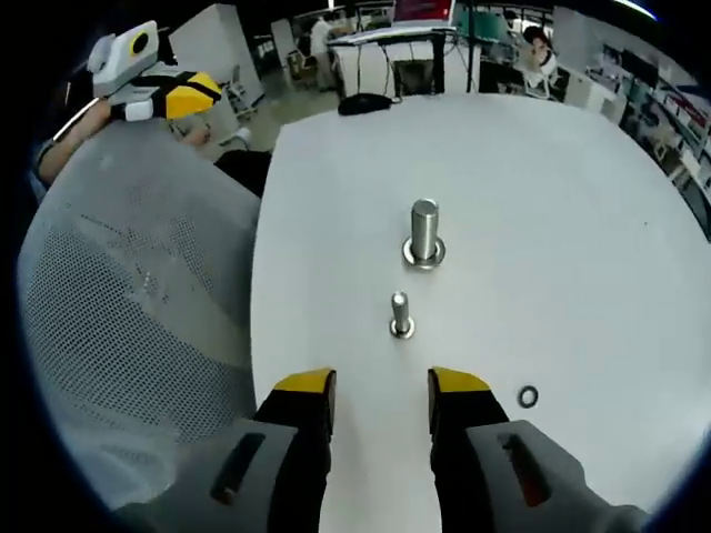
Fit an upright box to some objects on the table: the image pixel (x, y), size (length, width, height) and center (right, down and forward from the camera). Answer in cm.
1. silver metal bolt: [402, 324], [1.7, 1.1, 5.9], [3.0, 3.5, 15.1] cm
2. silver metal bolt: [423, 250], [3.3, 2.5, 6.7], [5.2, -1.9, 17.4] cm

